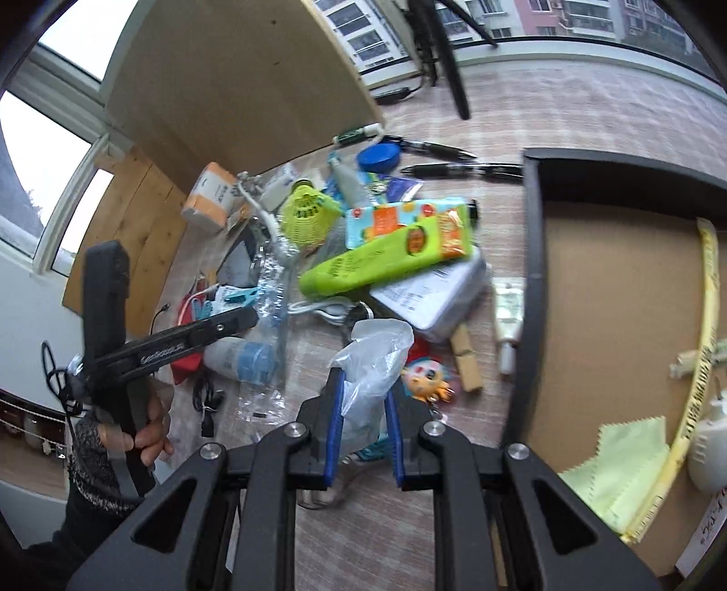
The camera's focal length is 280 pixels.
[request] Depth of the black container seen at <530, 237> from the viewer? (Unit: centimeters)
Write "N/A" for anything that's not in the picture.
[reply] 13.8 centimeters
[request] Work out whether the surface at <557, 423> or the surface at <360, 89> is the more distant one.
[reply] The surface at <360, 89>
